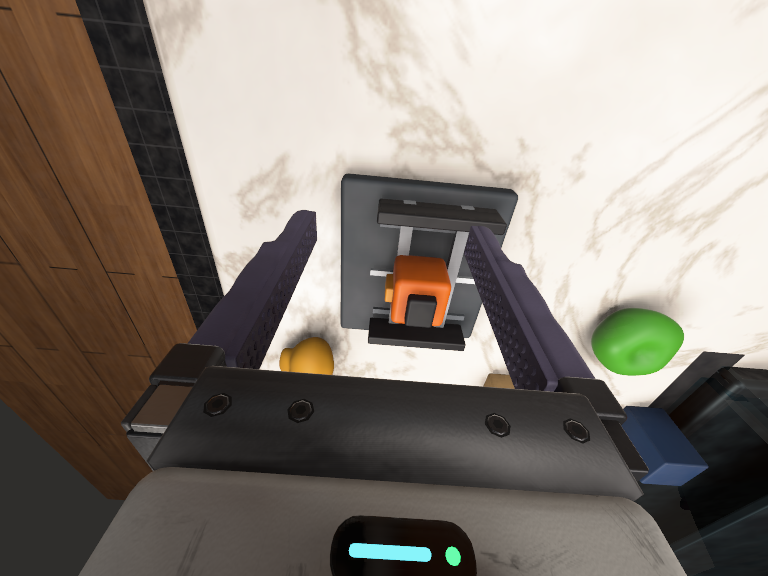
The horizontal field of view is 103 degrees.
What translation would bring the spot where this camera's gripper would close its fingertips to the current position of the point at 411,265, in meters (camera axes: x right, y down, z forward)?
(0.021, 0.009, 0.117)

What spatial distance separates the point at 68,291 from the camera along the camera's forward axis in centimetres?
162.5

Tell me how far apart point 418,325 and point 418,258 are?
0.216ft

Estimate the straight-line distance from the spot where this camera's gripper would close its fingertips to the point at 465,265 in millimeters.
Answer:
168

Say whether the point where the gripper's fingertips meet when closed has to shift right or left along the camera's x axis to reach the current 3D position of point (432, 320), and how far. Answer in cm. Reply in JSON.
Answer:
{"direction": "right", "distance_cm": 3.8}

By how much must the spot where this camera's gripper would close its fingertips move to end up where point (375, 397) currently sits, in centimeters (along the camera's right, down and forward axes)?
(-0.6, 5.1, -10.5)

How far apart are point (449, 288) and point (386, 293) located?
57 mm

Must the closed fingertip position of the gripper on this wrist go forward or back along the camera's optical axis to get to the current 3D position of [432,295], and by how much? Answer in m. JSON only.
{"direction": "forward", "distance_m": 0.101}

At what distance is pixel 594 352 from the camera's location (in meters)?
0.38

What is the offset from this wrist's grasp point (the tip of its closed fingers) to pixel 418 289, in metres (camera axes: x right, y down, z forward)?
(0.025, 0.031, 0.098)

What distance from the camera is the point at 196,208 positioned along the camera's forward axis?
1317 millimetres

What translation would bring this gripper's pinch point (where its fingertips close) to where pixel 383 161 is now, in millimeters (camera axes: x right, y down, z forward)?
(-5, -84, 111)

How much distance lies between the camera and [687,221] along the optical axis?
0.30m

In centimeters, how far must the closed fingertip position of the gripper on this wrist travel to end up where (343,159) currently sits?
14.6

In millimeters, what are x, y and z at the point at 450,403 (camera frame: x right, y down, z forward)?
(13, 23, 61)

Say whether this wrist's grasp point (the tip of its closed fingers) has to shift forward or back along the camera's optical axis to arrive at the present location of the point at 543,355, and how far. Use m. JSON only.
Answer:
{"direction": "back", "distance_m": 0.077}

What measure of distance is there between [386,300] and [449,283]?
60 millimetres

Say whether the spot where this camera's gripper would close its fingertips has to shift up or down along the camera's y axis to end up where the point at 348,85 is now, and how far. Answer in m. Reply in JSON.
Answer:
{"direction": "up", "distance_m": 0.131}

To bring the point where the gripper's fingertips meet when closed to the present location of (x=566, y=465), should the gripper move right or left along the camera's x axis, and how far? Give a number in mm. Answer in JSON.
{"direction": "right", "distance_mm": 27}

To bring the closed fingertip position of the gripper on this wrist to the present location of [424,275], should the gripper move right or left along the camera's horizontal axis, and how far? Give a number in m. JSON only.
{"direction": "right", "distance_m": 0.031}
